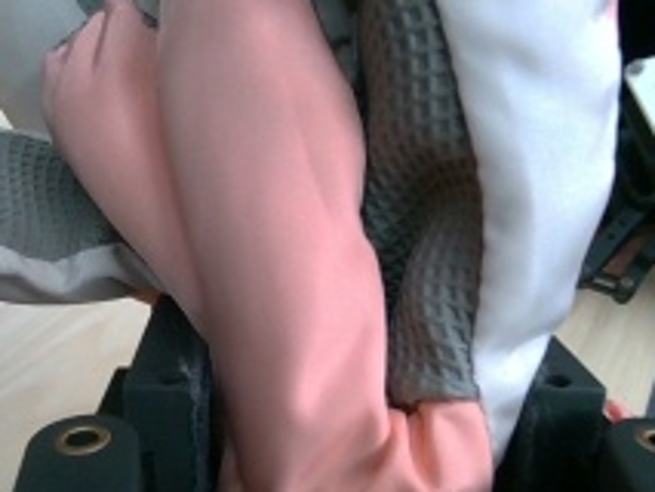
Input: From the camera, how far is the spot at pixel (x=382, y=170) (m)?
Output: 0.075 m
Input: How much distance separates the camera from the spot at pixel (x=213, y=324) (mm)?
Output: 75 mm
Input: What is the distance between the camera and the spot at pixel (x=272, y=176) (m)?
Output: 0.071 m
